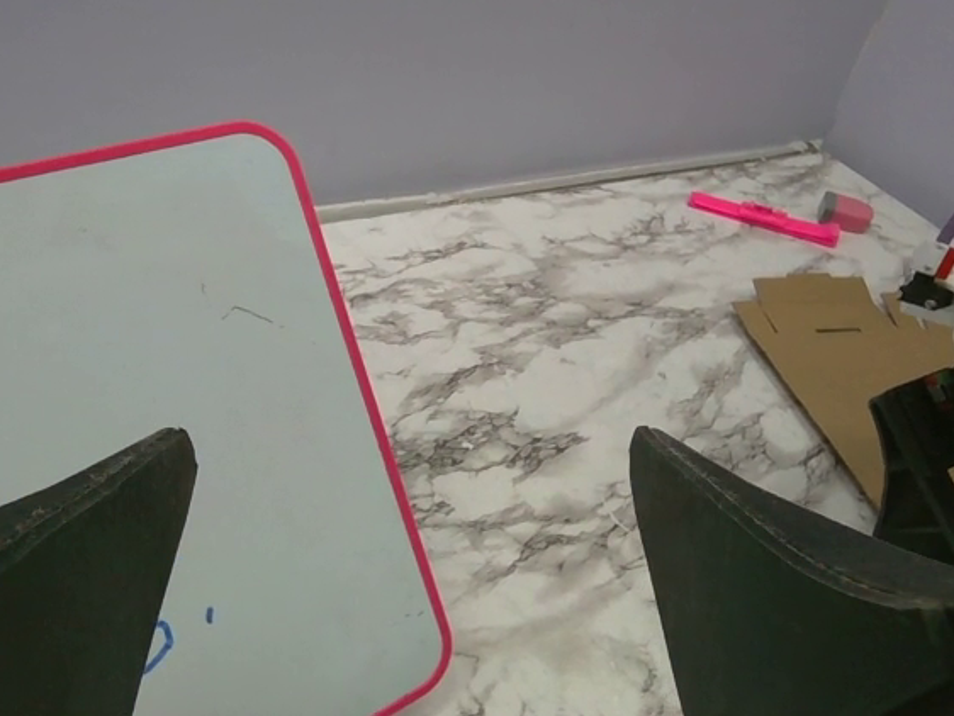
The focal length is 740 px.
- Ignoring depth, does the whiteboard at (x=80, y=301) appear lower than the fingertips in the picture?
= no
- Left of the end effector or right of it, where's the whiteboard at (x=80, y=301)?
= left
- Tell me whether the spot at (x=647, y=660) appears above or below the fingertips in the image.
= below
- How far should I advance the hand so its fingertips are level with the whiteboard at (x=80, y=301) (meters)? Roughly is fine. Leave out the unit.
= 0.13
